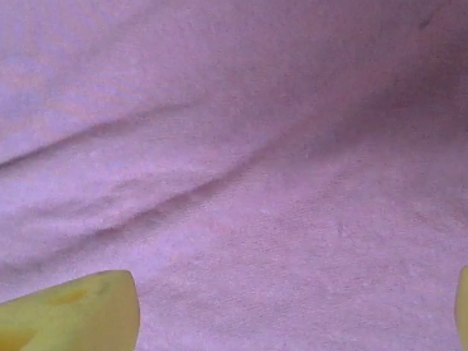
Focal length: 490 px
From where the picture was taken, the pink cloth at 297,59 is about 17.1 centimetres away.
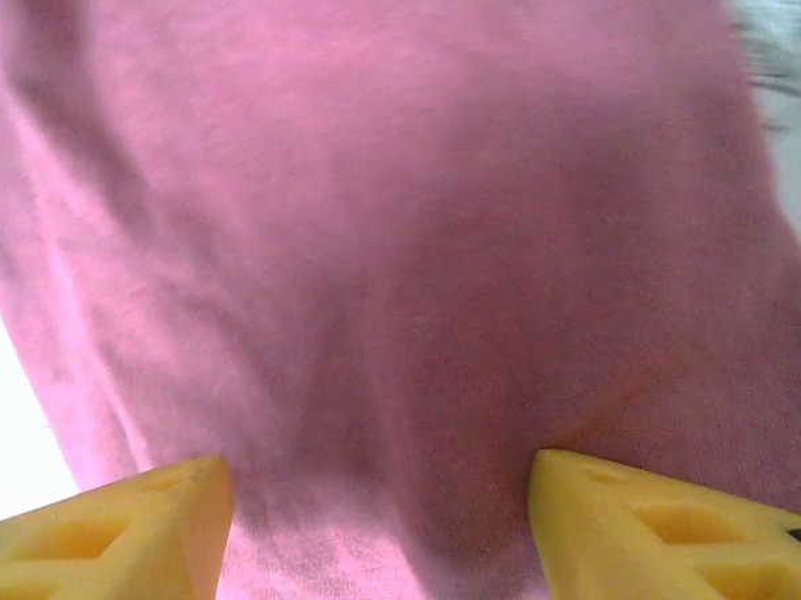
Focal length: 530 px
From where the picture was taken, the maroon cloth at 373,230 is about 9.5 centimetres away.
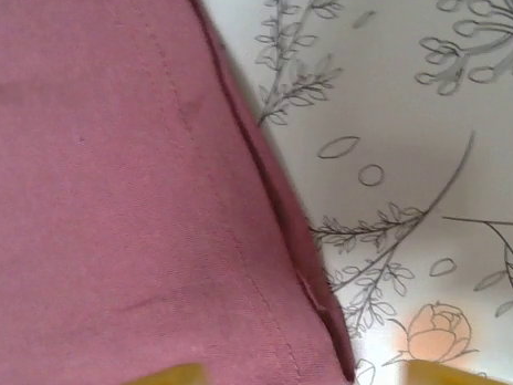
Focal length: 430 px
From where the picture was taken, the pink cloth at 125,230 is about 13.7 centimetres away.
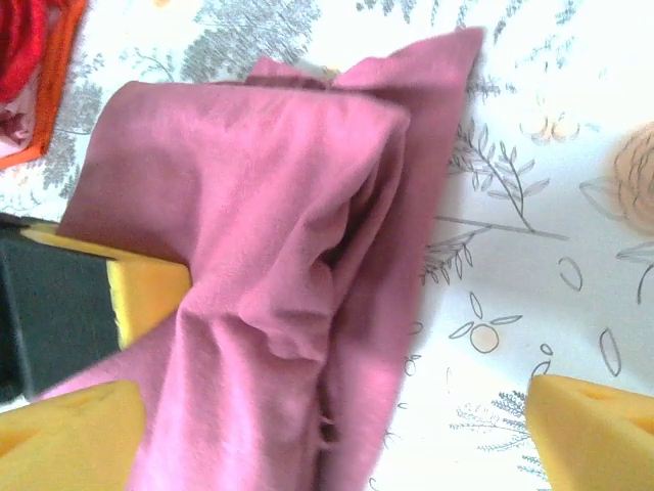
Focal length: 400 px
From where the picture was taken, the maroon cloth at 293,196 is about 14.4 centimetres away.
